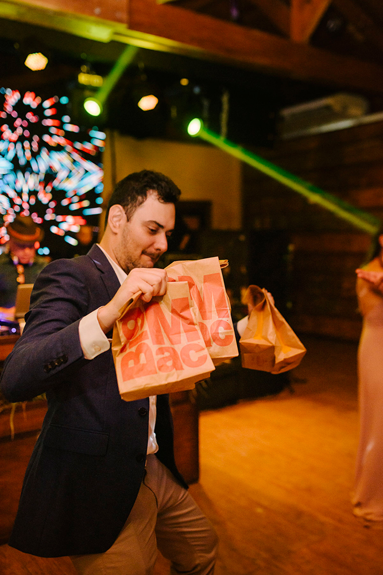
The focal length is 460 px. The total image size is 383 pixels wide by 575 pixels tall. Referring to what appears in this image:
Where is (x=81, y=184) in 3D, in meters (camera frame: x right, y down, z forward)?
(-1.58, -1.48, 6.67)

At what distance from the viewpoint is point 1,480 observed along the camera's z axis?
2211 mm

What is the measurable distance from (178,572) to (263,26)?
658 centimetres

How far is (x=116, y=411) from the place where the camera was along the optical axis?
121cm

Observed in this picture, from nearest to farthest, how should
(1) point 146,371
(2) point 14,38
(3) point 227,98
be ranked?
(1) point 146,371 < (2) point 14,38 < (3) point 227,98

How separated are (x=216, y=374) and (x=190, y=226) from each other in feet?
12.7

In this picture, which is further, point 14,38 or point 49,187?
point 49,187

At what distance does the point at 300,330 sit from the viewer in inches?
314

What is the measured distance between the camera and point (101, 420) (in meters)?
1.19

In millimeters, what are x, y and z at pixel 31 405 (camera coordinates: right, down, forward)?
(-796, 586, 2305)

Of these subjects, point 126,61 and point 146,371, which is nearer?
point 146,371

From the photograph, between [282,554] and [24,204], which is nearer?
[282,554]

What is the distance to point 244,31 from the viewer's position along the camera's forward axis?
4.34 m

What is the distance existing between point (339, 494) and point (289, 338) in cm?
184

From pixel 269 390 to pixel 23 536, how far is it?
12.5 feet

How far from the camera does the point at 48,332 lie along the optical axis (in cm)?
107

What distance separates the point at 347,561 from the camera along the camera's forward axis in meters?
2.17

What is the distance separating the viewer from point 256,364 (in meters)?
1.42

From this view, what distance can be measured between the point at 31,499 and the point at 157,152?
6.60 metres

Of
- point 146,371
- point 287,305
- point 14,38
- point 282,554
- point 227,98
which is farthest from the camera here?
point 227,98

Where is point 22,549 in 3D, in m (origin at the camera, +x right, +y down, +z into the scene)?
(-0.43, 0.66, 1.17)

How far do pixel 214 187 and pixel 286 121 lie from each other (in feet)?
5.30

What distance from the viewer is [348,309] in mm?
7262
